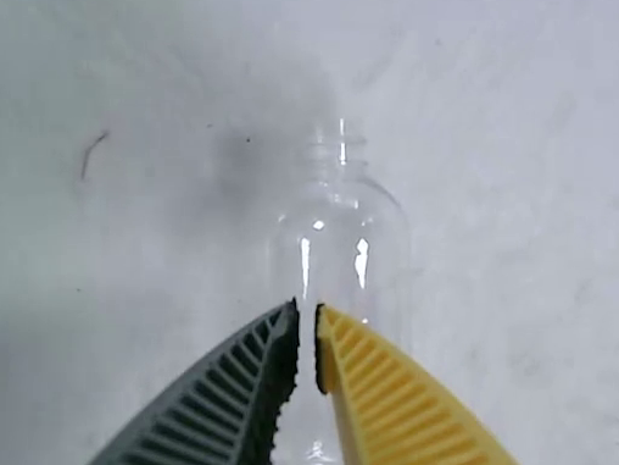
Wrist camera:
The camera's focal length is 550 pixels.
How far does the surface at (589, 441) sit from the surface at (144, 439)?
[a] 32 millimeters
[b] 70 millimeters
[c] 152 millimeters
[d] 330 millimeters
[c]

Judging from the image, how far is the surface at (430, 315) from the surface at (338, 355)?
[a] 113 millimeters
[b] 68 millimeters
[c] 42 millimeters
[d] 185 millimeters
[b]

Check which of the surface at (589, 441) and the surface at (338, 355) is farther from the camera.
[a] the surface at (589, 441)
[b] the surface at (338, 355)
[a]

